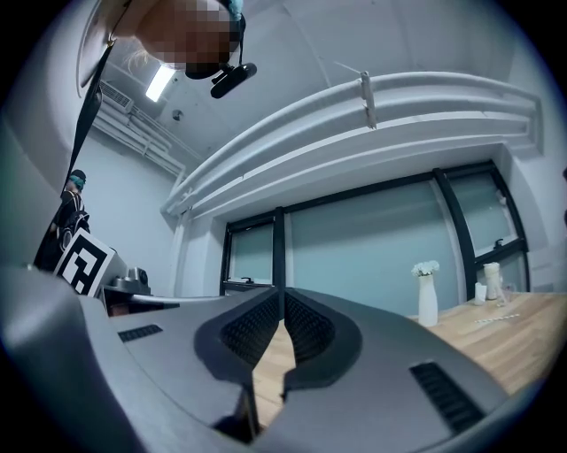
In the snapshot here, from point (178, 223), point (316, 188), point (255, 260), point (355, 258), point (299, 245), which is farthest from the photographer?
point (178, 223)

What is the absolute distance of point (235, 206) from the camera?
4.939ft

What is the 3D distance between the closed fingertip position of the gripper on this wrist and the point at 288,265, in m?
1.232

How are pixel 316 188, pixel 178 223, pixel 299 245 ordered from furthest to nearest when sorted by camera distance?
pixel 178 223 → pixel 299 245 → pixel 316 188

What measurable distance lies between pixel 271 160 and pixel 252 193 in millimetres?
470

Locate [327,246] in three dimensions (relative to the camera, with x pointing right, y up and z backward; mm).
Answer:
(384, -207, -1167)

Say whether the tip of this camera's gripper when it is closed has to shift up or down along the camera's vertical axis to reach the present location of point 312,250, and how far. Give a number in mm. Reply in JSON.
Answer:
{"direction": "down", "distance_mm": 203}

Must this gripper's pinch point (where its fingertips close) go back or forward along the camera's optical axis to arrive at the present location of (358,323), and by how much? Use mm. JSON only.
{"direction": "back", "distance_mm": 51}

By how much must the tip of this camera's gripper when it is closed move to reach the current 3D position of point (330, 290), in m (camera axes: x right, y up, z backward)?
(0.394, -0.513, -0.916)

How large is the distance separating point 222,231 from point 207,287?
766 mm

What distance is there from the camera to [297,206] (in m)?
1.421

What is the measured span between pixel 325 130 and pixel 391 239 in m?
0.989

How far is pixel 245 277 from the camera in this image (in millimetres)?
1459

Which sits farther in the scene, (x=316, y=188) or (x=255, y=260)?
(x=255, y=260)

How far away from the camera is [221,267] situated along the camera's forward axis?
1613 millimetres

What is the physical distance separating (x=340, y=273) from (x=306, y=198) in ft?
2.543

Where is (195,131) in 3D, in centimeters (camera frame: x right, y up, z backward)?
(-157.6, 162.9, -180.7)

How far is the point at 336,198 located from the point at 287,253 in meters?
0.731

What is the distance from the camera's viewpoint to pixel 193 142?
200.3cm

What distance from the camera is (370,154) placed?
2.930ft

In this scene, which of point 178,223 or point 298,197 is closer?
point 298,197

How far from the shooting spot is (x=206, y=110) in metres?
1.519

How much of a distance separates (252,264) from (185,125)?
2565mm

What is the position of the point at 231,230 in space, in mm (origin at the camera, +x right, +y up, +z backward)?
(-743, -95, -1785)

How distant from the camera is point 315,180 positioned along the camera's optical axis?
42.34 inches

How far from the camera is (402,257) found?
2.711 feet

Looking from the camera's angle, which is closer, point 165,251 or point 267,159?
point 267,159
